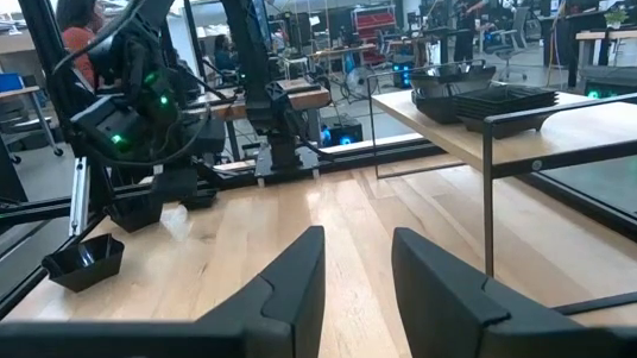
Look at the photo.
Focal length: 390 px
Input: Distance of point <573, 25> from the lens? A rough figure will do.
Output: It's 285 centimeters away.
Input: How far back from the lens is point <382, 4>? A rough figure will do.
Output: The camera is 333 centimeters from point <382, 4>.
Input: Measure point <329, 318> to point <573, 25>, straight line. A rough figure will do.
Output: 335 centimeters
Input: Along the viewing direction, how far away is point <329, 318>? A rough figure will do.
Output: Roughly 37 centimeters from the viewpoint.
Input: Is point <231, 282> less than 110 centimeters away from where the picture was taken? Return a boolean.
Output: true
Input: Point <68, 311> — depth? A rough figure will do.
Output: I'd say 44 centimeters.
